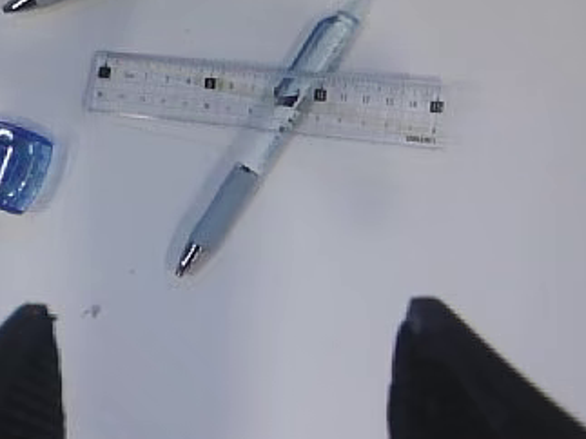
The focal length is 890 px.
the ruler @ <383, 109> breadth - 1 inch.
